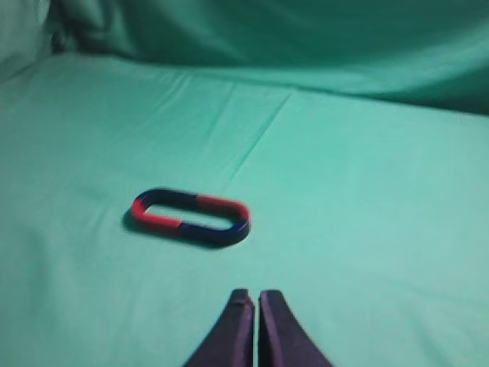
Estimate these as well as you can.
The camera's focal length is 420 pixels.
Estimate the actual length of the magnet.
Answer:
I'd say 6.3 inches.
